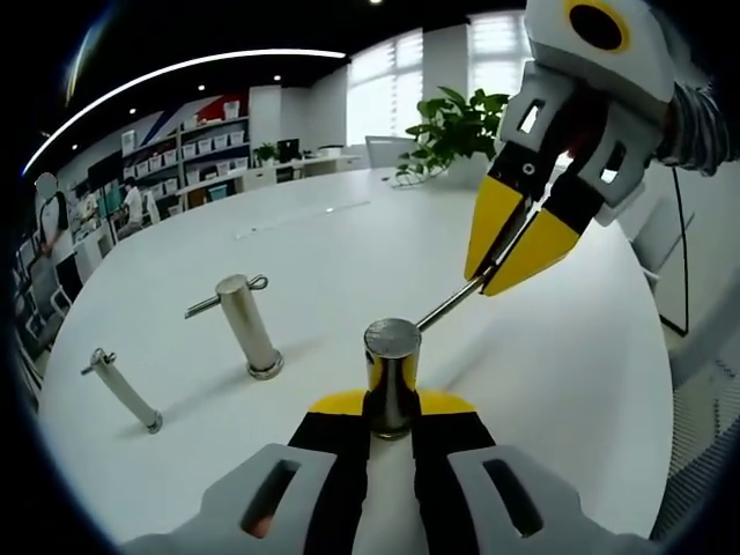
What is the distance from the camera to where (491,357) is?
0.496 feet

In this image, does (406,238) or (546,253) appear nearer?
(546,253)

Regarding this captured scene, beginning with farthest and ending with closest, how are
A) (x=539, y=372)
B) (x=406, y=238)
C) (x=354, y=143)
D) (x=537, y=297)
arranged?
(x=354, y=143)
(x=406, y=238)
(x=537, y=297)
(x=539, y=372)

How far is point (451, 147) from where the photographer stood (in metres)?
0.65

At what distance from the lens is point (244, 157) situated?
380.0 cm

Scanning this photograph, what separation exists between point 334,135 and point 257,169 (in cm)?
249.2

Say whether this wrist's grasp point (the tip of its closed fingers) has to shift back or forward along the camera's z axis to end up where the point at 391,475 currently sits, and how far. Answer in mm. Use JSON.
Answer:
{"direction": "back", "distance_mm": 26}

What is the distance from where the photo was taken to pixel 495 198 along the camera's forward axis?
0.09 m

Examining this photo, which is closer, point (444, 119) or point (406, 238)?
point (406, 238)

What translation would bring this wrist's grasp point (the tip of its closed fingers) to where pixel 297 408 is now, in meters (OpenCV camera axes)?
(-0.053, 0.012, 0.004)

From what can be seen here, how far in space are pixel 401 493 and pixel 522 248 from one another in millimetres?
120

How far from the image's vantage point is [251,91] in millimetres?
3357

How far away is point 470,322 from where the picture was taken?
18.4cm

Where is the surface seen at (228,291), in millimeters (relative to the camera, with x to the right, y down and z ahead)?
(-79, 4, 105)

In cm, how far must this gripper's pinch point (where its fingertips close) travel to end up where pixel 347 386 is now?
3.2

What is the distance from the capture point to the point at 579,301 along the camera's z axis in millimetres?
202

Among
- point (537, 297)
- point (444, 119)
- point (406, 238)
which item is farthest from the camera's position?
point (444, 119)

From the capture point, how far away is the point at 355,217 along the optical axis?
41.5 cm

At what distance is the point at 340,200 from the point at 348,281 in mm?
365

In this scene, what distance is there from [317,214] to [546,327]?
41.4 centimetres

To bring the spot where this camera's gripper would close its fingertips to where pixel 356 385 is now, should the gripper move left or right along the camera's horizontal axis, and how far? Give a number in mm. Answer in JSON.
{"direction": "left", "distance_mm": 20}

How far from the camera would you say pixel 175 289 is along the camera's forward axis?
0.22 m

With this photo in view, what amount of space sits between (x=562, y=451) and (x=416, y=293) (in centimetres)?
17.4

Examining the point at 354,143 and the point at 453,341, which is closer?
the point at 453,341

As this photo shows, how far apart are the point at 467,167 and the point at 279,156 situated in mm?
3031

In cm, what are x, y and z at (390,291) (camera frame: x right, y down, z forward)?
(0.5, 0.8, 22.0)

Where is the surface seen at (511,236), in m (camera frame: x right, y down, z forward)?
(0.059, -0.022, 0.101)
